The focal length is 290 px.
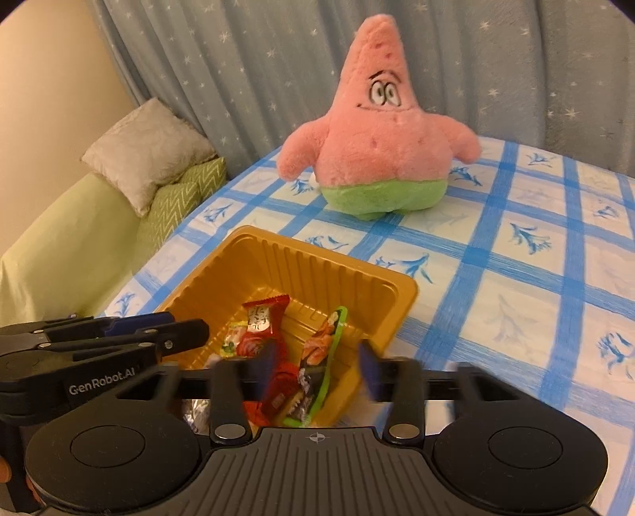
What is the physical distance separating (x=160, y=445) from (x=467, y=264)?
29.9 centimetres

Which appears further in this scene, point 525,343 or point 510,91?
point 510,91

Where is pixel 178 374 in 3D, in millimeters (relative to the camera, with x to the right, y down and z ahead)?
(-42, 30, 81)

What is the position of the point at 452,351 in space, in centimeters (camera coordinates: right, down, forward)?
(11.3, 6.4, 22.6)

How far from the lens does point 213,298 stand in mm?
303

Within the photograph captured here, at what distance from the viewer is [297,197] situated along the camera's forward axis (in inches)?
17.83

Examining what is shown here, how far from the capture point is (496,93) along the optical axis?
0.372 m

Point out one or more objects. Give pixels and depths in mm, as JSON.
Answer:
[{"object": "table", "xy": [516, 254], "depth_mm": 266}, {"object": "pale green sofa", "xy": [67, 242], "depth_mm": 847}, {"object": "cream cushion", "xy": [151, 153], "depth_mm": 925}, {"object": "pink star-shaped plush toy", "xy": [380, 146], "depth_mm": 268}]

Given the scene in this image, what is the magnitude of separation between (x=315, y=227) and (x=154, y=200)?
2.684ft

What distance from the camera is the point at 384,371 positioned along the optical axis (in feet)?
0.314

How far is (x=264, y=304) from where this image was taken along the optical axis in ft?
0.930

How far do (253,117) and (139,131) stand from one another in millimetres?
517

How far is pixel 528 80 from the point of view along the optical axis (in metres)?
0.310

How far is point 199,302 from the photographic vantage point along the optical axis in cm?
29.3

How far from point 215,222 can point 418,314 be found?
35.6 cm

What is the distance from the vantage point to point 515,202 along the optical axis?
31.8 centimetres

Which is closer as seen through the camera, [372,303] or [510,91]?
[372,303]

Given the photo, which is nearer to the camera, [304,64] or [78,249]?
[304,64]
